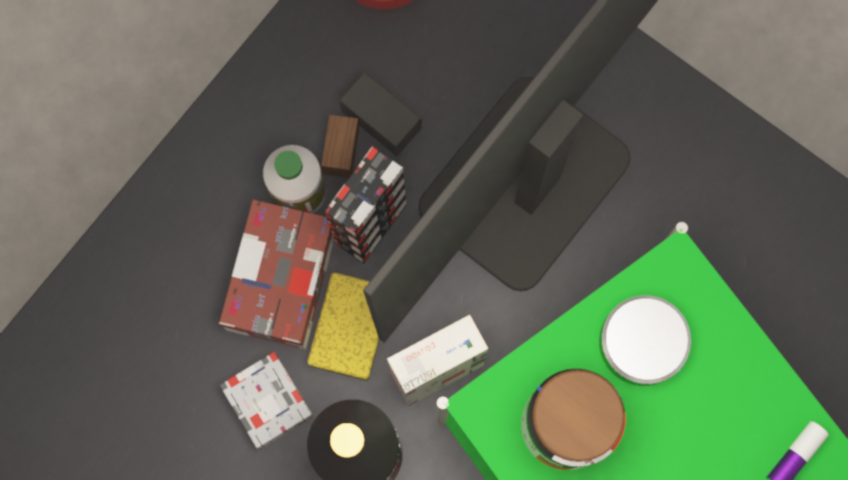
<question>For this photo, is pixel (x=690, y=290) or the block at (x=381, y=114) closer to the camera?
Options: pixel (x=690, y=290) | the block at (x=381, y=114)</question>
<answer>pixel (x=690, y=290)</answer>
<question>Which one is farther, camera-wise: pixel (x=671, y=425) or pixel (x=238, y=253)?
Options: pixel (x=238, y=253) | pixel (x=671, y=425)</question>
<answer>pixel (x=238, y=253)</answer>
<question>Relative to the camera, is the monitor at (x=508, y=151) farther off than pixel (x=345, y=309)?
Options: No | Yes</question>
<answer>No</answer>
